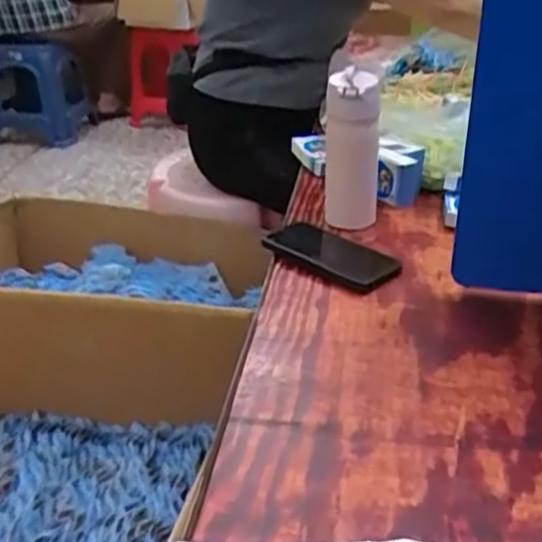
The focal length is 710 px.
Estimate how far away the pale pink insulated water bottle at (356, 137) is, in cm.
90.6
